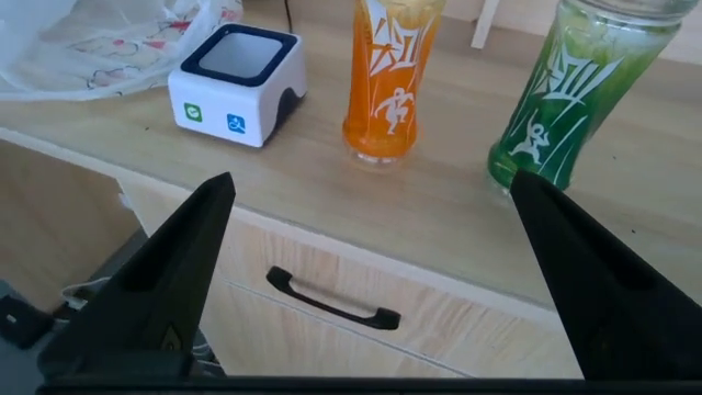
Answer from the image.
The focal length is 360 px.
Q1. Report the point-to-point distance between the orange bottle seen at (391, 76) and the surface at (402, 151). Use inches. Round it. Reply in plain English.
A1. Looks like 3 inches.

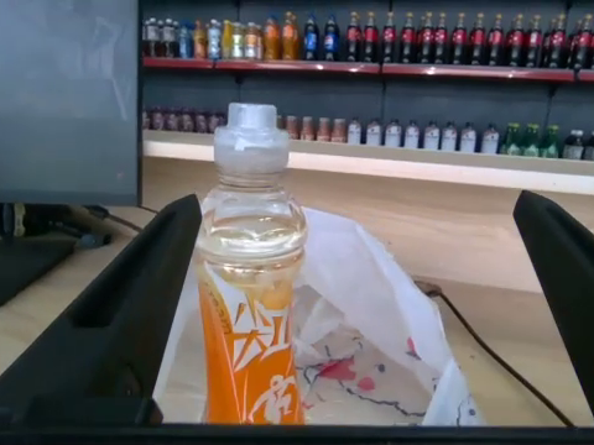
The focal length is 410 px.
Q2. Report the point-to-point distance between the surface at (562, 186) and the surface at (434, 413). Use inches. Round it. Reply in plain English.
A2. Looks like 11 inches.

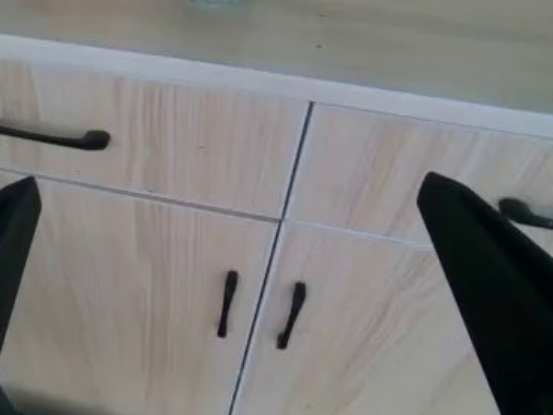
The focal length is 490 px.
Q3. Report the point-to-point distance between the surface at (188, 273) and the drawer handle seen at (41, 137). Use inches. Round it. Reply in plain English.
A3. Looks like 9 inches.

